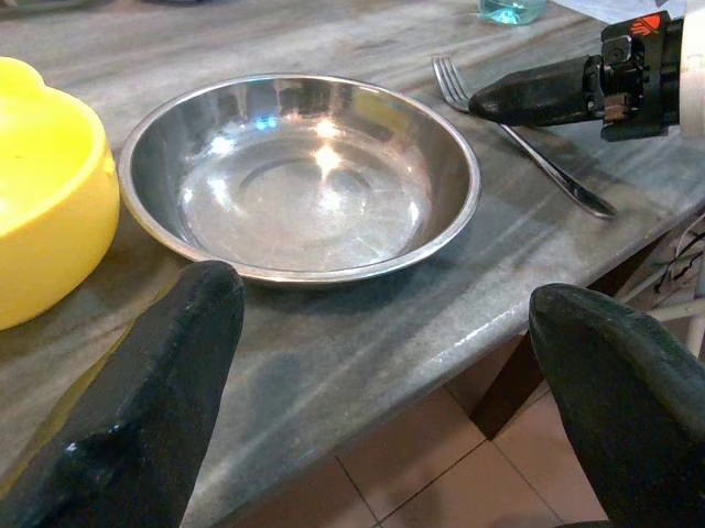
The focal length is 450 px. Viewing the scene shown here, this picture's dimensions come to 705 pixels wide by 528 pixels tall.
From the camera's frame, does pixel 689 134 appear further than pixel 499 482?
No

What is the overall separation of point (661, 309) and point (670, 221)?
0.63 metres

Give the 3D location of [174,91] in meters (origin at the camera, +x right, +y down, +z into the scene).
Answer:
(-0.116, -0.111, 0.287)

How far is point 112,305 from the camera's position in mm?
174

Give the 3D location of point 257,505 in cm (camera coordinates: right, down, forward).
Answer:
(-3.1, 7.6, 13.9)

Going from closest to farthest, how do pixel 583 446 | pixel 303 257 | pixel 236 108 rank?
pixel 583 446 < pixel 303 257 < pixel 236 108

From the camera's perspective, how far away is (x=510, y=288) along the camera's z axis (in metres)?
0.20

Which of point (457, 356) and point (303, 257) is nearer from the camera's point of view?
point (457, 356)

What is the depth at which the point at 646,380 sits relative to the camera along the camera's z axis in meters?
0.07

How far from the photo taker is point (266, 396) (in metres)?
0.16

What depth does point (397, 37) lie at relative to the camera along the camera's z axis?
1.250ft

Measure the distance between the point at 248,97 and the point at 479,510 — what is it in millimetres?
821

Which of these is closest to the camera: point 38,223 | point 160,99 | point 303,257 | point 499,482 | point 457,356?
point 38,223

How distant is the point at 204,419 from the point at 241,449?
7.5cm

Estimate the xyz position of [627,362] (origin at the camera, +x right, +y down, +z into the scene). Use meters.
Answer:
(0.042, 0.015, 0.069)

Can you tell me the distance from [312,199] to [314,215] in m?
0.01

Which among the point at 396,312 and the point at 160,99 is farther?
the point at 160,99

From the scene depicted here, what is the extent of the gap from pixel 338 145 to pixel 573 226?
133mm

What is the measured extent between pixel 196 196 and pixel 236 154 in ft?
0.12

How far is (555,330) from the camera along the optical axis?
0.09 metres

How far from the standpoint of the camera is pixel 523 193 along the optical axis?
0.810 feet

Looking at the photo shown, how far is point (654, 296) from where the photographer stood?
1.08m

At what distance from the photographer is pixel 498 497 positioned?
81.5 cm
